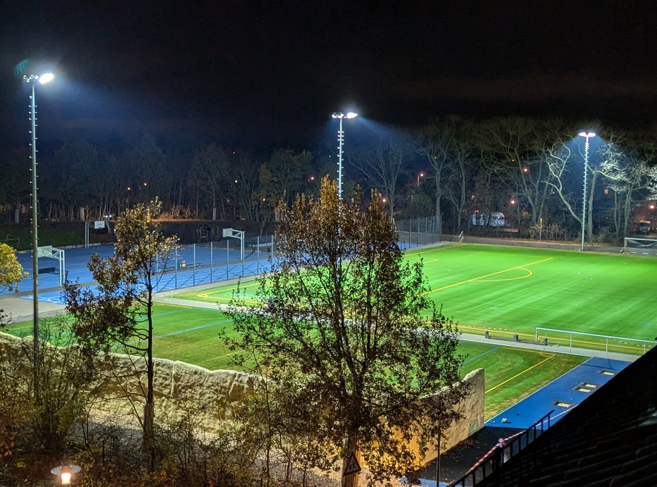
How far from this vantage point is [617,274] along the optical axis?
169 feet

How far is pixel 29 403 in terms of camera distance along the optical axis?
1599 cm

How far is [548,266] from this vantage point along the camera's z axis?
56.6 m

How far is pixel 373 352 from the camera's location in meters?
13.3

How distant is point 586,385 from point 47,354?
60.3 ft

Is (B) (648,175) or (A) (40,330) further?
(B) (648,175)

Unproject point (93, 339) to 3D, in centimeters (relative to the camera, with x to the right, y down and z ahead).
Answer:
(-571, 233, 1619)

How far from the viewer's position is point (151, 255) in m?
17.0

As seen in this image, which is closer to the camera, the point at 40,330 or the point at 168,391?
the point at 168,391

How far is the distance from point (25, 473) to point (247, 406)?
524cm

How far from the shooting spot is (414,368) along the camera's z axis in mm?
13945

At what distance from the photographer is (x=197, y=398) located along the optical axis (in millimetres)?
20250

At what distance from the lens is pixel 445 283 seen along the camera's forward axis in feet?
153

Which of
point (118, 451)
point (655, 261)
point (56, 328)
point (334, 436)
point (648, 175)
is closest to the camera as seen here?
point (334, 436)

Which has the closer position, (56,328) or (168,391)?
(168,391)

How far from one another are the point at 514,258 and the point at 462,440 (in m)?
45.0

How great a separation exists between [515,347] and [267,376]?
18.3 meters

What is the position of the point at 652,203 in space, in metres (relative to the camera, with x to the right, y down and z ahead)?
(38.62, -4.79, 79.19)

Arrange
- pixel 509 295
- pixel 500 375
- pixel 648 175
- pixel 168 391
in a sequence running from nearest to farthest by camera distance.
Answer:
1. pixel 168 391
2. pixel 500 375
3. pixel 509 295
4. pixel 648 175

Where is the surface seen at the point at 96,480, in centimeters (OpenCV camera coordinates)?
(-493, 504, 1412)

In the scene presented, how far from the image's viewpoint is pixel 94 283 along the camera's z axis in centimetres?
4609

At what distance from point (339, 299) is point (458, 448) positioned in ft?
25.2

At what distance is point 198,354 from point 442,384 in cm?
1685
